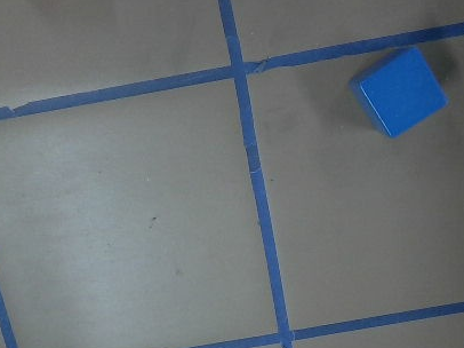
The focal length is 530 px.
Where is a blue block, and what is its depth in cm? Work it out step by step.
Position in the image: (397, 92)
Edge pixels: (367, 111), (431, 71)
Span in the image = sqrt((431 - 367)**2 + (111 - 71)**2) = 75 px
Real span ~ 5.3 cm
Distance = focal length * real span / span in the image = 530 * 5.3 / 75 = 37.5 cm
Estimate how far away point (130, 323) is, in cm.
47.9
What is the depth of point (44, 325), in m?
0.478
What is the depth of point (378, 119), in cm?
39.5
